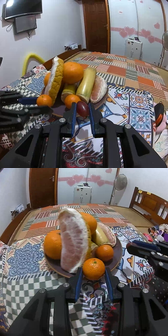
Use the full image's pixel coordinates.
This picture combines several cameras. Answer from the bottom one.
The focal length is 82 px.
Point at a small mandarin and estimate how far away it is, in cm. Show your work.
Position in the image: (93, 268)
Edges: (82, 269), (105, 269)
Size in the image = 105 - 82 = 23 px
Physical size ~ 3.1 cm
Depth = focal length * physical size / size in the image = 82 * 3.1 / 23 = 11.1 cm
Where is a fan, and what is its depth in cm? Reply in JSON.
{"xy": [120, 182], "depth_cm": 119.3}
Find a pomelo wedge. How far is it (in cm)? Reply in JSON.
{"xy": [73, 243], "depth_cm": 12.5}
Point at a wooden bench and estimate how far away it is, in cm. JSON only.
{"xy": [154, 203], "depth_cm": 90.5}
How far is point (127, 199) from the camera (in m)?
1.497
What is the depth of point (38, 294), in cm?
5.5
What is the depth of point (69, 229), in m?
0.122
